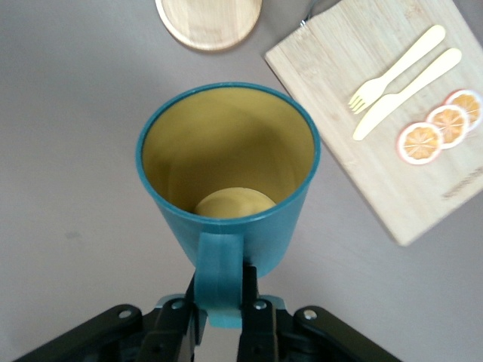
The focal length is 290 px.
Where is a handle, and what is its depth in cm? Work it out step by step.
Position in the image: (433, 37)
Endpoints: (387, 82), (442, 27)
Span in the image = sqrt((442 - 387)^2 + (82 - 27)^2) = 78 px
Physical span ≈ 10.0 cm
Distance = focal length * physical span / span in the image = 290 * 10.0 / 78 = 37.2 cm
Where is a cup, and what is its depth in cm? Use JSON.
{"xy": [229, 151], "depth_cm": 17.8}
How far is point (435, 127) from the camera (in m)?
0.391
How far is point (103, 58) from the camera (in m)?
0.384
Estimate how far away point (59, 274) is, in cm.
41.1
